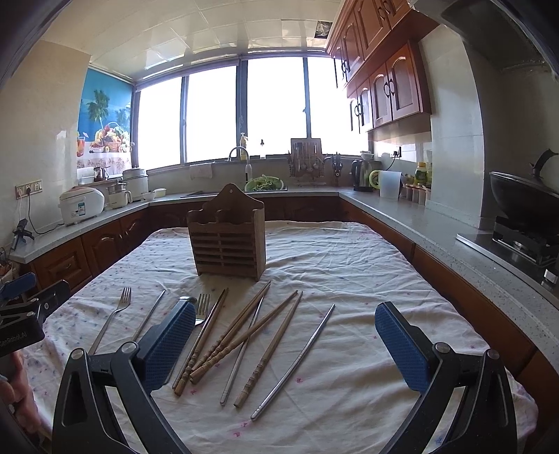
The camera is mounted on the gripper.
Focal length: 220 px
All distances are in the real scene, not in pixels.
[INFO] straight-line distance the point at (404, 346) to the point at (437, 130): 1.0 m
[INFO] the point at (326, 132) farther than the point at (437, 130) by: 1.3 m
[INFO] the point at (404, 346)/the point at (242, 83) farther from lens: the point at (242, 83)
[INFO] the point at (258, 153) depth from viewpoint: 2.0 m
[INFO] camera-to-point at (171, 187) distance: 1.9 m
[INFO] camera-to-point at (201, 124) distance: 1.9 m
